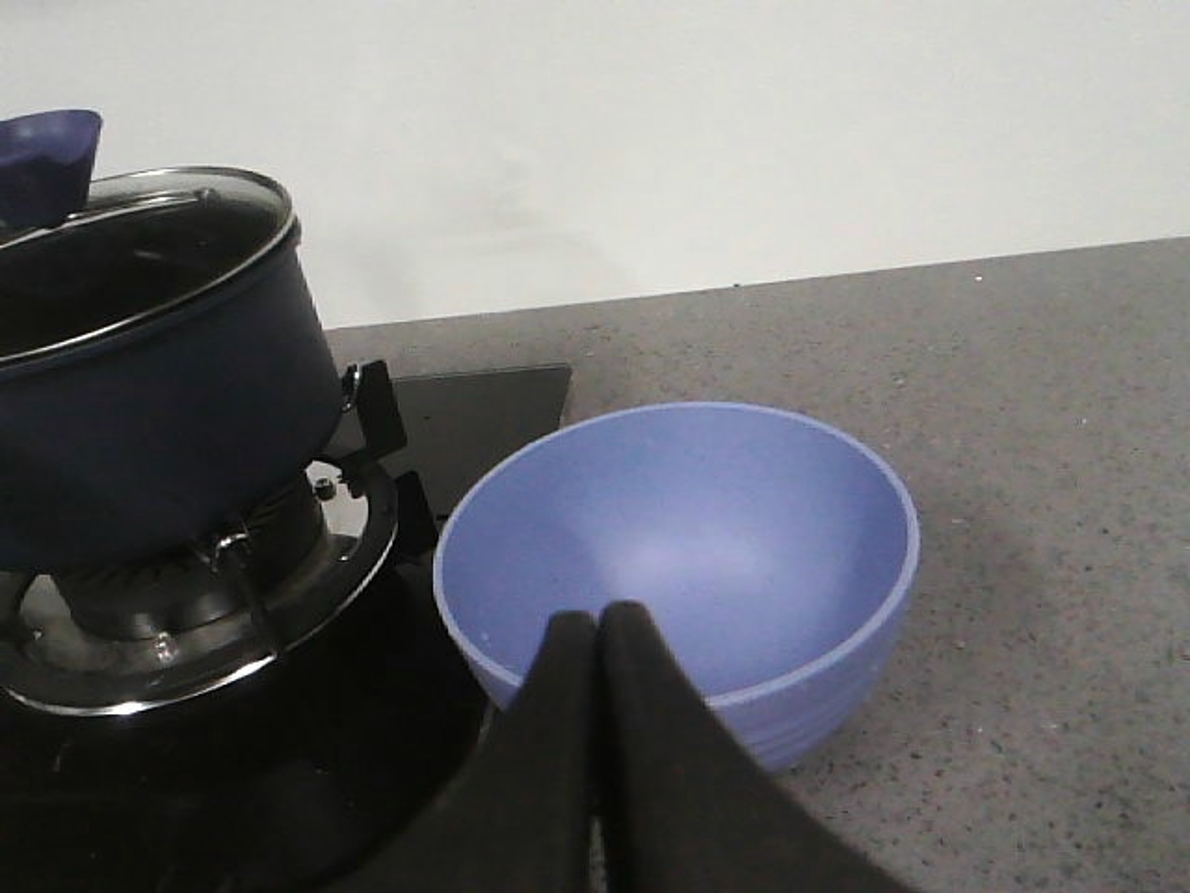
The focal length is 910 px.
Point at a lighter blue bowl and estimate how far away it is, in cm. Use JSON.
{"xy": [763, 531], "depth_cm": 34.9}
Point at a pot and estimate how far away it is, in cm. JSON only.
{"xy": [171, 389], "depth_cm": 31.1}
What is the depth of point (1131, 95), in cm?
56.6
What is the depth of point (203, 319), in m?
0.311
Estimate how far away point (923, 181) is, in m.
0.596
